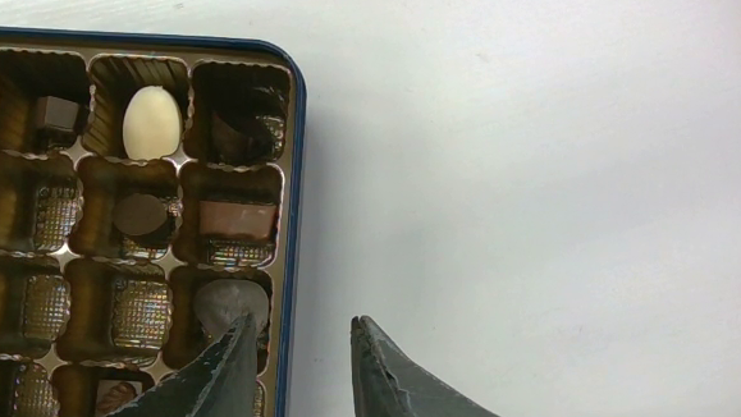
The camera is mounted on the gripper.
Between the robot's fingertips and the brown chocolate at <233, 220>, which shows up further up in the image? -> The brown chocolate at <233, 220> is further up in the image.
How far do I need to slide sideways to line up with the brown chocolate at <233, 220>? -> The horizontal offset in the image from the tool tip to the brown chocolate at <233, 220> is 1.2 inches to the left.
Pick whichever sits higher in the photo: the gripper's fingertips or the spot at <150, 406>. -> The gripper's fingertips are higher in the photo.
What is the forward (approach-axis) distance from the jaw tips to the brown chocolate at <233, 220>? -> The forward offset of the brown chocolate at <233, 220> from the gripper's fingertips along the tool axis is 3.5 inches.
